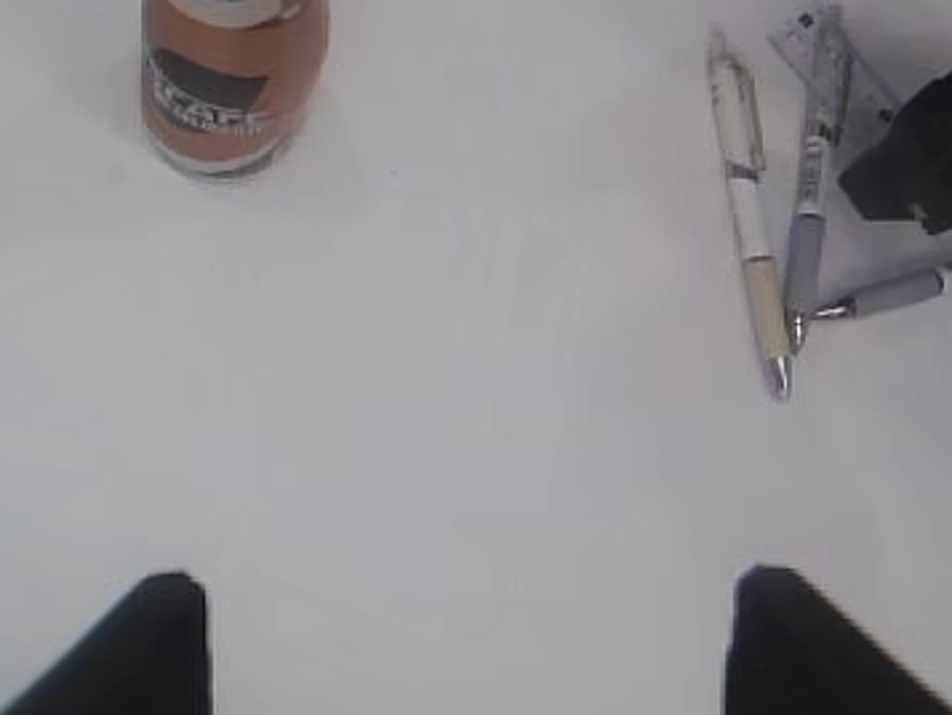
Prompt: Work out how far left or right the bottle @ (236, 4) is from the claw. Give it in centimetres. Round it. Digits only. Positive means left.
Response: 6

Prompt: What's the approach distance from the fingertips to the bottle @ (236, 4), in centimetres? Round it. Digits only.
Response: 26

